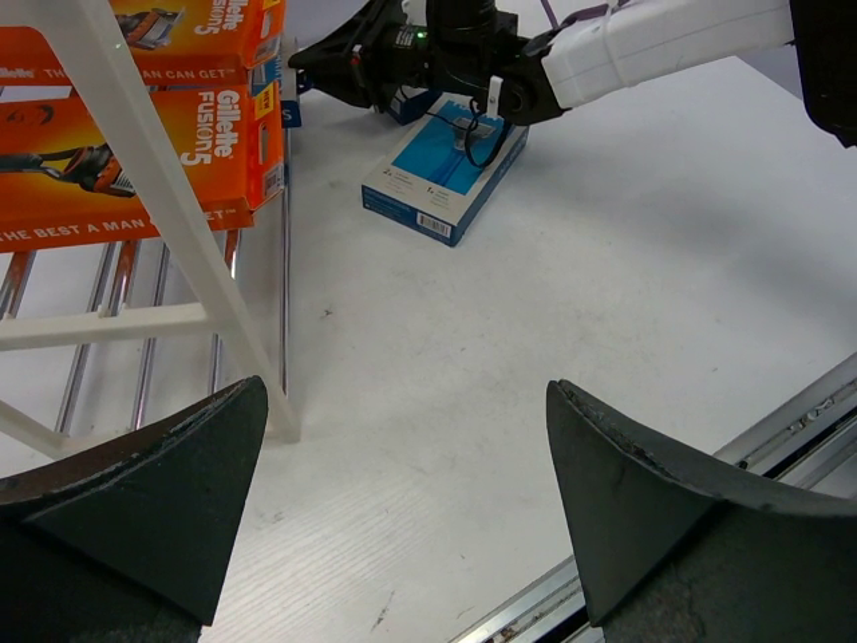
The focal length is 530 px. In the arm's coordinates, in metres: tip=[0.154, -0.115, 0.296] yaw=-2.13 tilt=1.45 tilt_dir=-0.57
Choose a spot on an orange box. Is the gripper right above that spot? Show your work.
Orange box: pixel (182, 40)
Where the gripper would land: (403, 556)
Gap right in the image ≈ -0.163 m
Gap up in the image ≈ 0.289 m
Image right, in the arm's axes = (cos(yaw), sin(yaw)) = (cos(-2.13), sin(-2.13)) = (-0.531, -0.848)
Image up, in the arm's axes = (-sin(yaw), cos(yaw)) = (0.848, -0.531)
Move = gap right * image right + gap up * image up = -0.163 * (-0.531, -0.848) + 0.289 * (0.848, -0.531) = (0.332, -0.015) m
New position = tip + move = (0.154, -0.115) + (0.332, -0.015) = (0.486, -0.130) m
Distance to move = sqrt(0.332^2 + (-0.015)^2) = 0.332 m
Lined up (within 0.02 m)? 0.332 >= 0.02, so no
